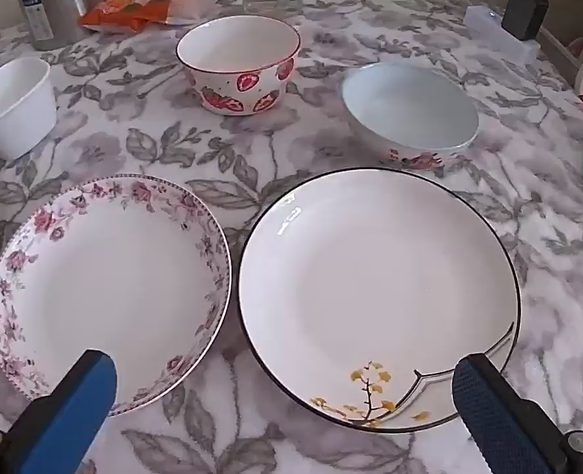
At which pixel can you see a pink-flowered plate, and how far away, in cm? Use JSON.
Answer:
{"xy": [113, 285], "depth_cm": 26.3}

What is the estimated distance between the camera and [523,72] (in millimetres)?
435

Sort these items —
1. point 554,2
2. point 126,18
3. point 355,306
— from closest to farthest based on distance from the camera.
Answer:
point 355,306, point 126,18, point 554,2

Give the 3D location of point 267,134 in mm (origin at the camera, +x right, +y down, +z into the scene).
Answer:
(-21, -90, 350)

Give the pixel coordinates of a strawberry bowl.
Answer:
[238,67]

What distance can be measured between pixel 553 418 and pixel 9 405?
0.370 meters

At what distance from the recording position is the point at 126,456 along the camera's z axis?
20.1cm

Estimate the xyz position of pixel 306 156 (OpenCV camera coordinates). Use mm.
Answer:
(13, -68, 335)

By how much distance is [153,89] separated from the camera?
39.1 cm

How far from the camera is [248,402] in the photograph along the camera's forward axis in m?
0.225

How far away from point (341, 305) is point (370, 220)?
70 mm

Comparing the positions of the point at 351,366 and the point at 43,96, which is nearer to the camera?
the point at 351,366

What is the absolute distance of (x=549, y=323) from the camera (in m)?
0.250

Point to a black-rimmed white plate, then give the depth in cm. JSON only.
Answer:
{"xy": [376, 292], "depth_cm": 26.7}

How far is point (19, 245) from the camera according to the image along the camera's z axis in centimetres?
25.6

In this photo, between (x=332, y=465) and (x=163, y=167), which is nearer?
(x=332, y=465)

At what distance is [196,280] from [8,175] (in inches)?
9.52

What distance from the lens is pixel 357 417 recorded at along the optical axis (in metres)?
0.201

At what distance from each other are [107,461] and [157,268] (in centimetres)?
13.6

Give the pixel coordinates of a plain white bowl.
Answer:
(10,107)

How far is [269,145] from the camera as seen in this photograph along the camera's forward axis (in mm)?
342

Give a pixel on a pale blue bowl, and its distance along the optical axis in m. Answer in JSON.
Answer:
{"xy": [409, 117], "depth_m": 0.340}
